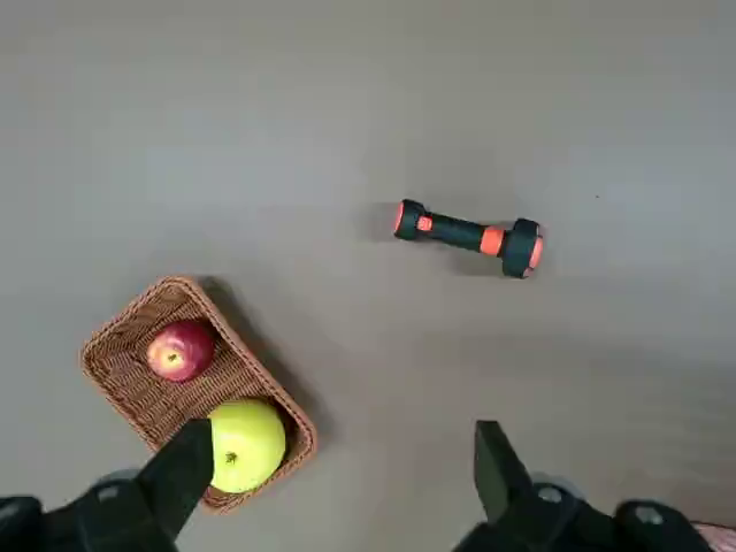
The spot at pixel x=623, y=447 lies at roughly 61.0 centimetres from the camera.
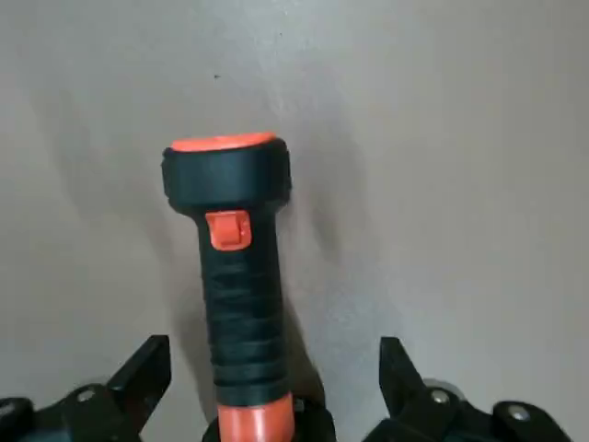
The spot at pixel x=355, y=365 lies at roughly 21.1 centimetres from the camera.
